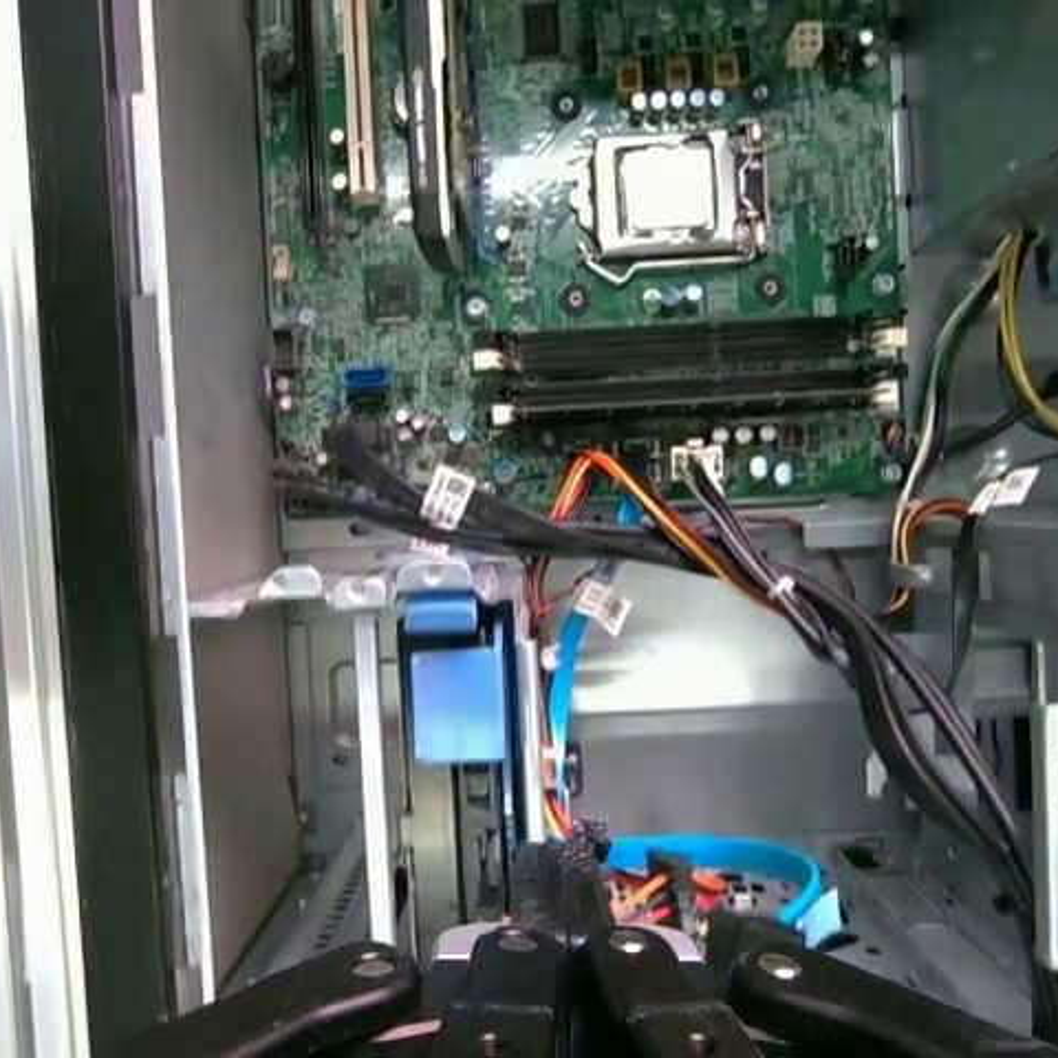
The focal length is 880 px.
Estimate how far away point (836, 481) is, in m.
0.337
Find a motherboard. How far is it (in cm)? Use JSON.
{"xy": [569, 225], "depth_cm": 33.7}
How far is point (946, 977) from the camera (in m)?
0.253
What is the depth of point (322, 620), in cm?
36.1
